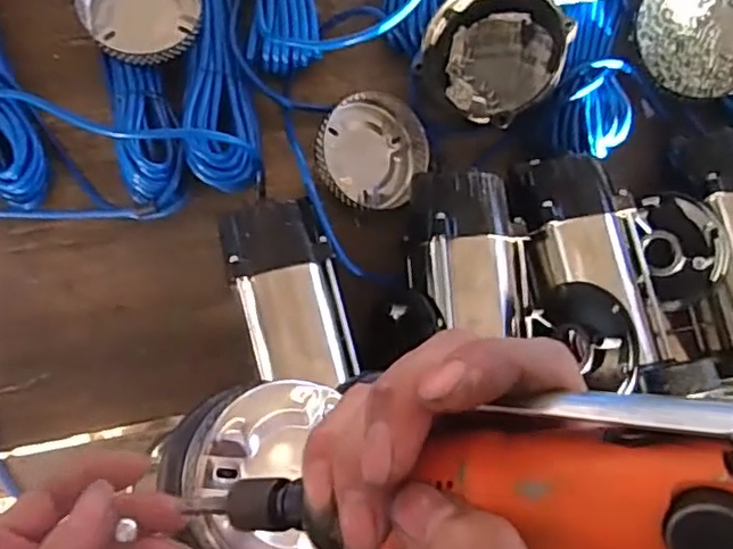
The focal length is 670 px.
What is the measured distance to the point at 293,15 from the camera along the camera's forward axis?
0.630 metres

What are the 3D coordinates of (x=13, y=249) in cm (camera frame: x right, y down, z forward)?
(-32.4, -2.3, 60.9)

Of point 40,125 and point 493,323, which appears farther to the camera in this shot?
point 40,125

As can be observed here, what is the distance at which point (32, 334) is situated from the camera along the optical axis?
1.959 feet

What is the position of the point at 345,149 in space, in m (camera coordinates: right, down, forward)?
(-0.020, -0.119, 0.634)

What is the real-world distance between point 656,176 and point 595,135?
0.111 meters

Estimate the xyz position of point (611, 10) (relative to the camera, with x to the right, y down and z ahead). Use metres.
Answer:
(0.248, -0.267, 0.679)

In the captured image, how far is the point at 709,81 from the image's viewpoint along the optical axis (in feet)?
2.208

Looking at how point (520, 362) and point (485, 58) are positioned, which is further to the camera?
point (485, 58)

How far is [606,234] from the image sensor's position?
584mm

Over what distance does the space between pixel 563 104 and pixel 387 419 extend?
54.2cm

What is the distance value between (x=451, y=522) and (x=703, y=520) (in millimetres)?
56

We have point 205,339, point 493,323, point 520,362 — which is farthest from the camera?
point 205,339

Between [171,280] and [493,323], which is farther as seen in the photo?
[171,280]

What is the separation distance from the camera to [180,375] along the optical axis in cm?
60.3

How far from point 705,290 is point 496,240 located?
0.199 m

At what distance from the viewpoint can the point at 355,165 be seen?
639 mm

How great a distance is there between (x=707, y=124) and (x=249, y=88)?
46.3 cm

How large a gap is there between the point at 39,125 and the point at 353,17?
31.7cm

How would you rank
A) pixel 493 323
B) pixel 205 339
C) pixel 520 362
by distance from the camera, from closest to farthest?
1. pixel 520 362
2. pixel 493 323
3. pixel 205 339

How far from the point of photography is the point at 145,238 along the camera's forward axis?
24.61 inches

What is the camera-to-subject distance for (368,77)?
0.667 meters

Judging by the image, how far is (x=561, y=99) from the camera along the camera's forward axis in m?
0.648
